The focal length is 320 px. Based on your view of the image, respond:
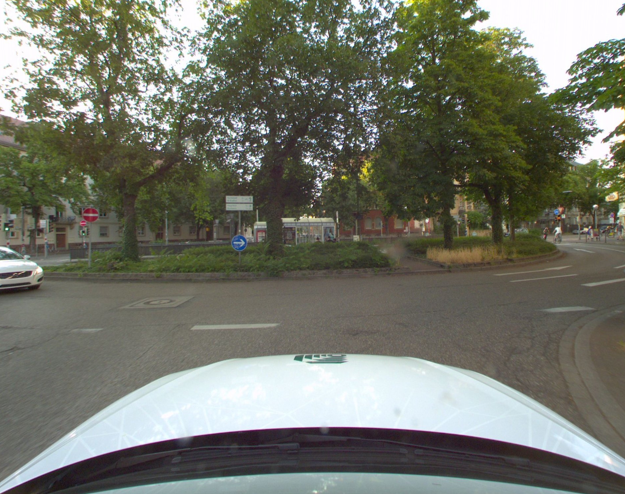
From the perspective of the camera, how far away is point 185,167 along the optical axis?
14894 millimetres

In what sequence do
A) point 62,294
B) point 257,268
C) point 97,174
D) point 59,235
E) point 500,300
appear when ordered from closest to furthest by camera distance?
point 500,300 < point 62,294 < point 257,268 < point 97,174 < point 59,235

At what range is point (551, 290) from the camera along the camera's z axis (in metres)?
7.94

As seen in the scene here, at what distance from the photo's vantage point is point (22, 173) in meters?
34.1

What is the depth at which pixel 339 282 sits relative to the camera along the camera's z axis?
33.0 ft

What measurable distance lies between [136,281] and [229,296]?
18.8ft

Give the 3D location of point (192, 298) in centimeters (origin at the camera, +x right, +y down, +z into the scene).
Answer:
(-304, 126, 821)

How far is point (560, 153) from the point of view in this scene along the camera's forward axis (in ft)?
59.4

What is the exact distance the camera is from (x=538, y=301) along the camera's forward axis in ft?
22.0

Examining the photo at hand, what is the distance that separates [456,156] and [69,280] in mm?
16251

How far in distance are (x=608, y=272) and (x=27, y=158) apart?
52688 millimetres

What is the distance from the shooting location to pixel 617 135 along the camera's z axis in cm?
559

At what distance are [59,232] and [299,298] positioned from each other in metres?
52.1

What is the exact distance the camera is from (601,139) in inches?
227

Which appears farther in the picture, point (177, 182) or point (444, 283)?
point (177, 182)

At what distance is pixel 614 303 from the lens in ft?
21.2

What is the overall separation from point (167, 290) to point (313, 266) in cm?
499

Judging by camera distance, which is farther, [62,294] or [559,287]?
[62,294]

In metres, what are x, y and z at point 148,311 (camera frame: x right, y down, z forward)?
(-3.42, 1.32, 6.77)

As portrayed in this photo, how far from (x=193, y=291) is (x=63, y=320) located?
3.36 m

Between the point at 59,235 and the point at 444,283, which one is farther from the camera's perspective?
the point at 59,235

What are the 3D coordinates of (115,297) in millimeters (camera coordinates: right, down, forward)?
(-5141, 1290, 8476)

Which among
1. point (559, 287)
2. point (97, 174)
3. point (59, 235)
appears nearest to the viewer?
point (559, 287)
